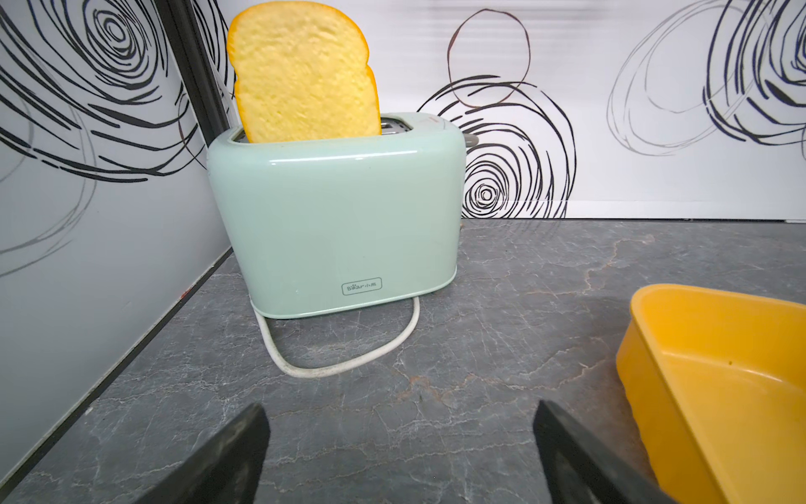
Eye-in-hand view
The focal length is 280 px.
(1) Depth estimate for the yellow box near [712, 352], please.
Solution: Around 243 mm.
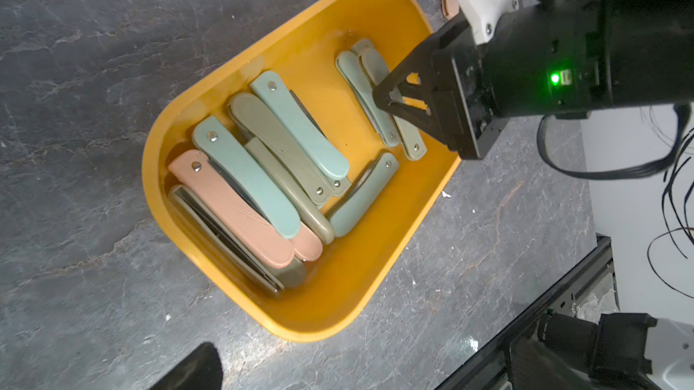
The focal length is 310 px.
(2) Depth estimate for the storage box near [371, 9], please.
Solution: Around 269 mm.
